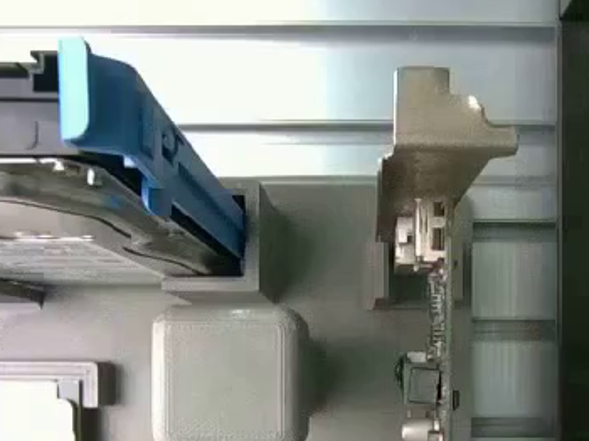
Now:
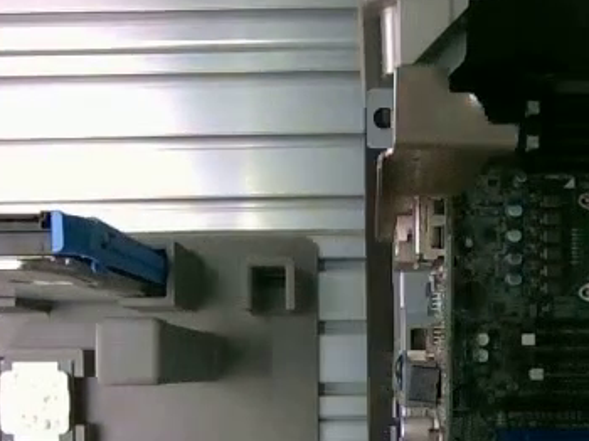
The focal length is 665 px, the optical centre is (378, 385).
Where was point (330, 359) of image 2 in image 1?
[489, 380]
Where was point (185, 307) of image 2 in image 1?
[268, 296]
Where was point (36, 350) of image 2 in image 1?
[21, 364]
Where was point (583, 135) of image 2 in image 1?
out of view
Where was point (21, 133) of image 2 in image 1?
out of view
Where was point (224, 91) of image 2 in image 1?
out of view
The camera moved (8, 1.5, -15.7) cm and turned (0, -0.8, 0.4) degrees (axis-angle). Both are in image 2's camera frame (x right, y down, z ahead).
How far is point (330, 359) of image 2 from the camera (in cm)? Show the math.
In image 1: (489, 380)
Lens distortion: small
Without the rotation = (489, 380) rotated by (0, 0.8, -0.4) degrees = (499, 379)
Disparity in x = 499 - 330 = 169 px
Pixels from centre = 499 - 378 = 121 px
Depth = (focal length · move right - pixels from centre · move ahead) / disparity = (665 · 8 - 121 · (-15.7)) / 169 = (5320 - (-1899.7)) / 169 = 7219.7 / 169 = 42.7 cm
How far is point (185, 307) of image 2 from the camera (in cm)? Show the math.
In image 1: (268, 296)
Lens distortion: small
Without the rotation = (268, 296) rotated by (0, 0.8, -0.4) degrees = (277, 297)
Disparity in x = 277 - 185 = 92 px
Pixels from centre = 277 - 378 = -101 px
Depth = (focal length · move right - pixels from centre · move ahead) / disparity = (665 · 8 - (-101) · (-15.7)) / 92 = (5320 - 1585.7) / 92 = 3734.3 / 92 = 40.6 cm
